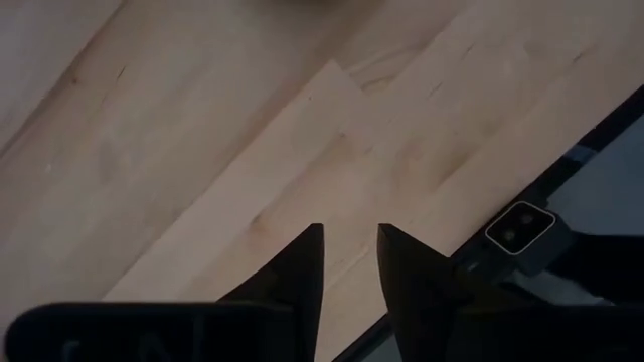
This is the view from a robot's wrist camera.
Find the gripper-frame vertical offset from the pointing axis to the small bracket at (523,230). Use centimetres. Down: 6 cm.
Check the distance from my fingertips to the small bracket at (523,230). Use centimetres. Roughly 20 cm.
